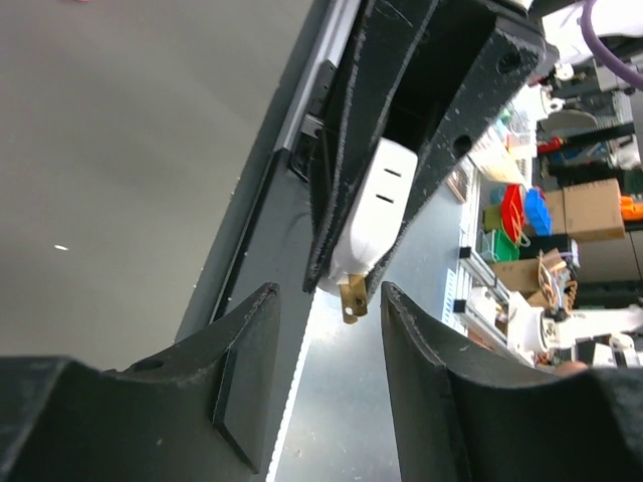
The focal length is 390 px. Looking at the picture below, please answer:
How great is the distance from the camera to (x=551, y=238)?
360.6 cm

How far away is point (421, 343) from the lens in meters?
0.088

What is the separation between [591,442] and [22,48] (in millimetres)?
399

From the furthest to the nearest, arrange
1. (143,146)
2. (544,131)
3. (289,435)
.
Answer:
(544,131) > (289,435) > (143,146)

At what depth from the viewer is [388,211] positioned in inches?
5.76

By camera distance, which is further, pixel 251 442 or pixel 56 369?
pixel 251 442

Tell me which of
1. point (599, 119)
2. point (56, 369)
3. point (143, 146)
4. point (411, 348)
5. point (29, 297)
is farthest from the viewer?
point (599, 119)

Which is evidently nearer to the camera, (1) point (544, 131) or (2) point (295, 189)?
(2) point (295, 189)

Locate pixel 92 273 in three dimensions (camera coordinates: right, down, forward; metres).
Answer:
(-0.189, 0.026, 0.315)

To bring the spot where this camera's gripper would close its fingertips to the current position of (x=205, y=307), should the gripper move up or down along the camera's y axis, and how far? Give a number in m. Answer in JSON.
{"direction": "down", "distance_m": 0.047}

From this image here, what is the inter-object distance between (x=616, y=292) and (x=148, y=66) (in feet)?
14.972

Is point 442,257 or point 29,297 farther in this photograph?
point 442,257

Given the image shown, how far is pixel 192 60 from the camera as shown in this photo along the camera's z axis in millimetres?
409

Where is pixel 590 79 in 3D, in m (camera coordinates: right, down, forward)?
(0.821, -0.505, 1.209)

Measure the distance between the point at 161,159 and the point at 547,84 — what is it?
4.340 feet

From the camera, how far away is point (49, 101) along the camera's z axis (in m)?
0.304

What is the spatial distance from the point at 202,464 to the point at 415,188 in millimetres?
124

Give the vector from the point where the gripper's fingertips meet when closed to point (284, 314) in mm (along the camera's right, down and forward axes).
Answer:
(-50, 66, 311)

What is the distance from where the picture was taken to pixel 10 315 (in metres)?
0.271

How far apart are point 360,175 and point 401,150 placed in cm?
1.9

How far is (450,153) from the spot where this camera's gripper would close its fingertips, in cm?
7.3

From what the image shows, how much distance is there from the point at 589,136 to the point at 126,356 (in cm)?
462.5

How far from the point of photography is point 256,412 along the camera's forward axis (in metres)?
0.109

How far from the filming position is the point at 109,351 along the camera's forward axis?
0.317 meters

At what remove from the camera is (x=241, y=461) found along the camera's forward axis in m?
0.092

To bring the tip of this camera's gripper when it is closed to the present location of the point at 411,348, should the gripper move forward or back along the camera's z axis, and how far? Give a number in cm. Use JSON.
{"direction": "back", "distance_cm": 5.5}

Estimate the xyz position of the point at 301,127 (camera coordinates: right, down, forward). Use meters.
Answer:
(-0.032, -0.150, 0.512)
